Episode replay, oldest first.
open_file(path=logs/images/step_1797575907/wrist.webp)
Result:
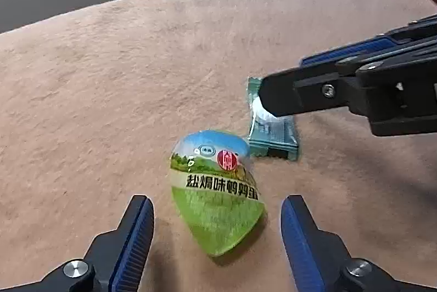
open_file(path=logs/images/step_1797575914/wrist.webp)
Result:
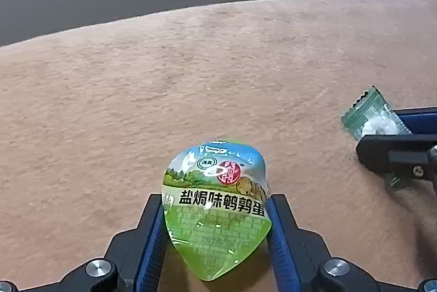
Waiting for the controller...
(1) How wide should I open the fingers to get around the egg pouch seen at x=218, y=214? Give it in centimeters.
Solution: 3.4
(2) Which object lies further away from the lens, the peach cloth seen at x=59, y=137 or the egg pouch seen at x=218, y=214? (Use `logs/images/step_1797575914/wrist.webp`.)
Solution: peach cloth
